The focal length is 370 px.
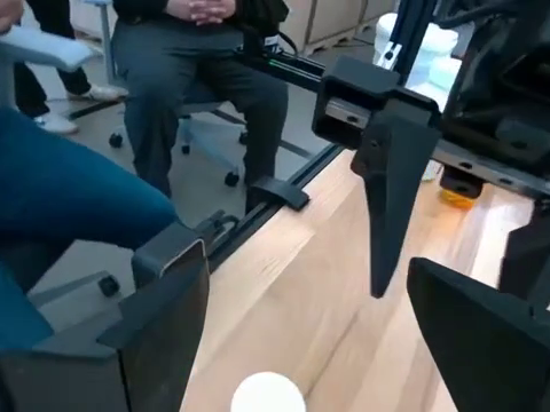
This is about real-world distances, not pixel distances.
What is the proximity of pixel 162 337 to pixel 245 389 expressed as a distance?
0.113 m

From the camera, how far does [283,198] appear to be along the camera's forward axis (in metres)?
0.374

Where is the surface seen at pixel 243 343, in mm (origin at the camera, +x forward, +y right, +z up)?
(257, -22, -96)

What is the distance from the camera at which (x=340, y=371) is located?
0.252m

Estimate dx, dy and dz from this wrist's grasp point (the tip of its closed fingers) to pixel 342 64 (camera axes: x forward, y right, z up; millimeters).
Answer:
(61, 21, 84)

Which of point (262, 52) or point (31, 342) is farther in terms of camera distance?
point (262, 52)

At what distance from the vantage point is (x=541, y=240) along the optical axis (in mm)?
166

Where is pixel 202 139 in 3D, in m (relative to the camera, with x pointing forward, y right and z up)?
(1.741, -0.342, 0.314)

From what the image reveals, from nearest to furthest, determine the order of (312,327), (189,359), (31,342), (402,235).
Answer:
(189,359), (402,235), (312,327), (31,342)

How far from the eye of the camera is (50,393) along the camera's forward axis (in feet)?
0.140

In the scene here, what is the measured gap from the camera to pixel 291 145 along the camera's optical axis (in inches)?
68.55

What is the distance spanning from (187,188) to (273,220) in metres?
1.174

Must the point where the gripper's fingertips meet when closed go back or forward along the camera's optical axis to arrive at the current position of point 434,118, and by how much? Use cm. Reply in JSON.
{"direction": "forward", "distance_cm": 6.9}

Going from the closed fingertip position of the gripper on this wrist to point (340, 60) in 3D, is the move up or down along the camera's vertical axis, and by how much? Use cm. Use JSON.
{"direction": "up", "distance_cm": 8.6}

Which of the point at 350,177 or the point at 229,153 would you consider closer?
the point at 350,177

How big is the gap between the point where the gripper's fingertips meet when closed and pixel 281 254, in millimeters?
217

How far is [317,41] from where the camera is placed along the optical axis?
3.138 m

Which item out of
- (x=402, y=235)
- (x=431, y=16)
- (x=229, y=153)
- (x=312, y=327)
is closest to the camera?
(x=402, y=235)

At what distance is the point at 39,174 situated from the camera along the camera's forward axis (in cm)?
41.7

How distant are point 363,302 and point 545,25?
0.220 metres

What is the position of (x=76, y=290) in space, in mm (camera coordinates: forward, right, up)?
(1034, -561, -238)

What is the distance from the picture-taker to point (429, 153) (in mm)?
165

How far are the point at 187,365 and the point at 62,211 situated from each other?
1.351 feet

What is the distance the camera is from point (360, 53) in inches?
128.13

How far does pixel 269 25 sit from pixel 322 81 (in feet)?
1.647

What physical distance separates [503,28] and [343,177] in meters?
0.261

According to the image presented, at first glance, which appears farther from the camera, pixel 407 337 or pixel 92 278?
pixel 92 278
